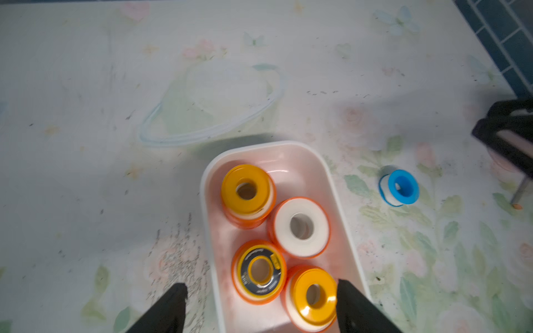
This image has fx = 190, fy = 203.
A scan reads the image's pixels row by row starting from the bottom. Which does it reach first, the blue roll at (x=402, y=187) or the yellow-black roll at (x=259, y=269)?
The yellow-black roll.
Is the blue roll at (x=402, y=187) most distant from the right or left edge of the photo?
Left.
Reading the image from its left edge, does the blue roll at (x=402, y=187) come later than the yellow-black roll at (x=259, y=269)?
Yes.
